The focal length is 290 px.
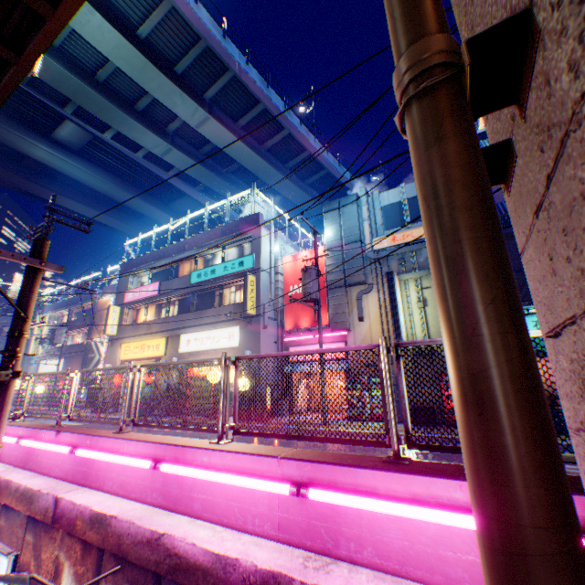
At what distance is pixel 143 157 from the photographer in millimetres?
30672

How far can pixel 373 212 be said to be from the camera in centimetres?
1706

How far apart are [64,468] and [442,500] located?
260 inches

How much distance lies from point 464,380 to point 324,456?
3.08 meters

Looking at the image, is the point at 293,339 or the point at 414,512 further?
the point at 293,339

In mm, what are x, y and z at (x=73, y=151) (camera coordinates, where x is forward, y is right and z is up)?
(30578, -22886, 14764)

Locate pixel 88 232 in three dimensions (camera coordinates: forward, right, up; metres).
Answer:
(13.79, -9.63, 2.82)

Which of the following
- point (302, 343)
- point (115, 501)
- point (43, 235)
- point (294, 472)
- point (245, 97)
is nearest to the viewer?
point (294, 472)

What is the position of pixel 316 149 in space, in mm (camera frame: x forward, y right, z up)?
(31531, 2611, 15421)

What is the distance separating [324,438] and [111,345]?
26372 mm

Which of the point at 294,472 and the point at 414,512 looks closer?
the point at 414,512

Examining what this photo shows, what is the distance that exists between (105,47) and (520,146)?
27.1 metres

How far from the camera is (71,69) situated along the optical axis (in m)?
20.9

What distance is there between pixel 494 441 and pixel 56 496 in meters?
6.41

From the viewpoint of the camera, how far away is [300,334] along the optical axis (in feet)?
55.1

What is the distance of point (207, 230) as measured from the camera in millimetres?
22094

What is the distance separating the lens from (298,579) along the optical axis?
2.49m

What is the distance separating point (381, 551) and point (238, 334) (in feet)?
52.6

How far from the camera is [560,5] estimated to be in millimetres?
681

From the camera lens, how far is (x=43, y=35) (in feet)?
21.3

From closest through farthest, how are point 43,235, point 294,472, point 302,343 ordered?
point 294,472
point 43,235
point 302,343

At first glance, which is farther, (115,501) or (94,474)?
(94,474)

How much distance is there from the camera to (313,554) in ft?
9.26
